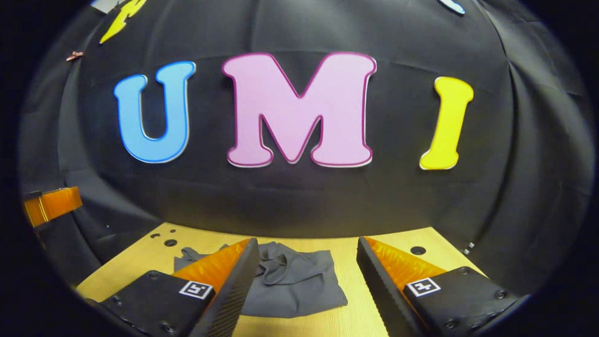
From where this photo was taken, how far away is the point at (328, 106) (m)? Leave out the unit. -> 0.412
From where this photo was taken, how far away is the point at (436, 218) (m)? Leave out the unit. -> 0.587
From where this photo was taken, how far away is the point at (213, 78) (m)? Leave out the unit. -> 0.386
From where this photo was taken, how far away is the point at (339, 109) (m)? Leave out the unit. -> 0.415
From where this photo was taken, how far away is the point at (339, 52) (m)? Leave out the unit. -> 0.362
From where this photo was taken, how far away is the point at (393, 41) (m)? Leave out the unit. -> 0.342
